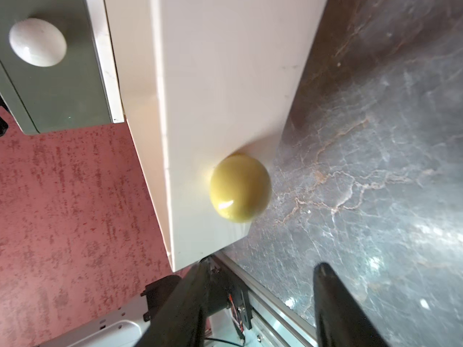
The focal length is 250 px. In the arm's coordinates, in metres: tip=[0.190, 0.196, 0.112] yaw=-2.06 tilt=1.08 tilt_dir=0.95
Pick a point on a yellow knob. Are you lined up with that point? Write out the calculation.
Yellow knob: at (240, 187)
Where the gripper would land if lowered vertically: (415, 204)
Offset right in the picture: about -0.018 m
Offset up in the picture: about 0.028 m
Picture right, in the arm's axes = (cos(yaw), sin(yaw)) = (cos(-2.06), sin(-2.06)) = (-0.470, -0.883)
Picture up, in the arm's axes = (-sin(yaw), cos(yaw)) = (0.883, -0.470)
Move = offset right * picture right + offset up * picture up = -0.018 * (-0.470, -0.883) + 0.028 * (0.883, -0.470) = (0.033, 0.003) m
New position = tip + move = (0.190, 0.196) + (0.033, 0.003) = (0.223, 0.199) m
Distance to move = sqrt(0.033^2 + 0.003^2) = 0.033 m
Lined up (within 0.02 m)? 0.033 >= 0.02, so no
